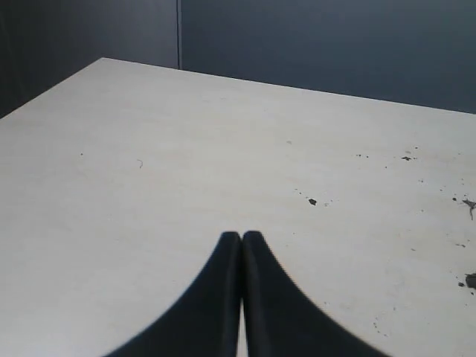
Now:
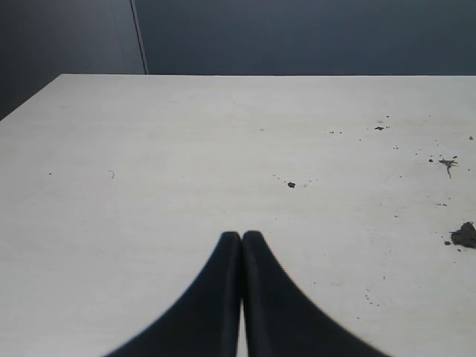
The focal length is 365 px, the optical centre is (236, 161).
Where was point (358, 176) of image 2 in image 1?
[380, 204]
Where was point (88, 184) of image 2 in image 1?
[117, 170]
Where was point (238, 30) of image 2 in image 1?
[277, 39]
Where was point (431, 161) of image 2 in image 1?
[454, 199]
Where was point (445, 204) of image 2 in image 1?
[463, 245]
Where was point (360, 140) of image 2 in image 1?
[385, 167]
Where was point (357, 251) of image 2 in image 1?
[370, 278]
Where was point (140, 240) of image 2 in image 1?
[160, 232]
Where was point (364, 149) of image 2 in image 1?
[389, 178]
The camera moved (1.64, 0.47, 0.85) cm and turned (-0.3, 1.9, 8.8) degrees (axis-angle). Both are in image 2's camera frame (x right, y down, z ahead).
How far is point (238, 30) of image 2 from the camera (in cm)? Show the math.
Match in image 1: (277, 39)
Lens distortion: small
Without the rotation = (277, 39) rotated by (0.3, -1.9, -8.8) degrees = (246, 33)
Shift in x = 246 − 238 = 8 px, too small to triangulate
Depth ≈ 80.9 cm
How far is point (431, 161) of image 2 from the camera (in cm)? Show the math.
Match in image 1: (454, 199)
Lens distortion: small
Without the rotation = (454, 199) rotated by (0.3, -1.9, -8.8) degrees = (441, 164)
Shift in x = 441 − 431 = 10 px
Pixels from centre = 441 − 236 = 205 px
Depth = (focal length × move right − pixels from centre × move ahead) ÷ shift = (365 × 1.64 − 205 × 0.85) ÷ 10 = (598.6 − 174.25) ÷ 10 = 424.35 ÷ 10 = 42.4 cm
